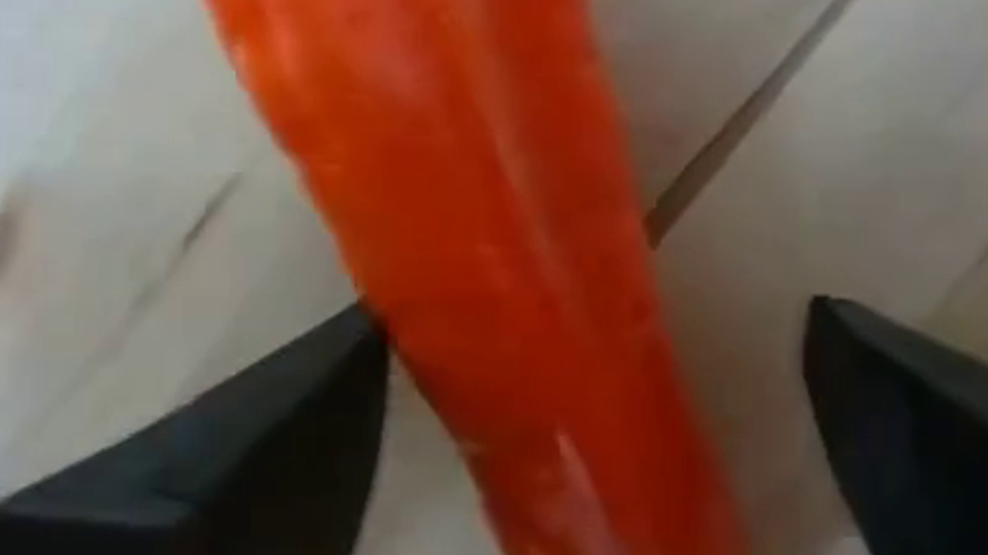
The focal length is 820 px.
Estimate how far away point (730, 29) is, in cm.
10.7
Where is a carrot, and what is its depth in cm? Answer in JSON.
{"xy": [399, 3], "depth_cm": 7.5}
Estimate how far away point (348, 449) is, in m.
0.087
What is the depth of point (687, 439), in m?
0.093
